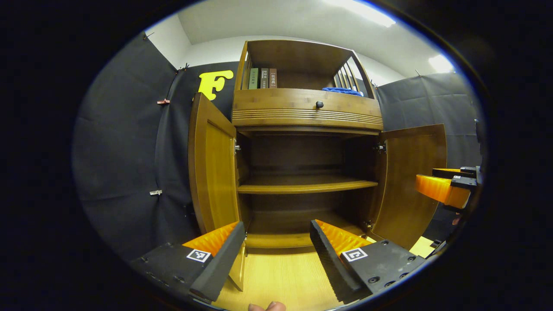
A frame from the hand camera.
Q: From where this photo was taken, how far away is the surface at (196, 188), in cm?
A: 14.4 centimetres
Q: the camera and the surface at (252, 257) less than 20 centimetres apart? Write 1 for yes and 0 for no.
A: 0
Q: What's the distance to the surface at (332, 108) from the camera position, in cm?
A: 42.3 centimetres
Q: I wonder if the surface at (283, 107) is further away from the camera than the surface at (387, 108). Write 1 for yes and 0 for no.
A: 0
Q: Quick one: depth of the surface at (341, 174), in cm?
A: 69.7 centimetres
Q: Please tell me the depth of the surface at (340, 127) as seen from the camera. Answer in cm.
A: 43.1 centimetres
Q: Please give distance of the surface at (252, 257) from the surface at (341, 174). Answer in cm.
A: 65.7 centimetres
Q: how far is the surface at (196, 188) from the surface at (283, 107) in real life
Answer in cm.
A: 38.3 centimetres
